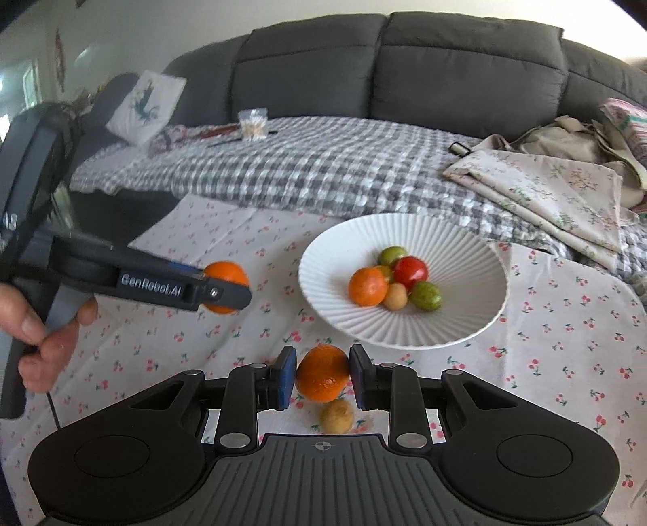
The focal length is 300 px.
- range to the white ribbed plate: 0.302 m
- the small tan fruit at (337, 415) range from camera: 0.200 m
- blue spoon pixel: can't see any blue spoon
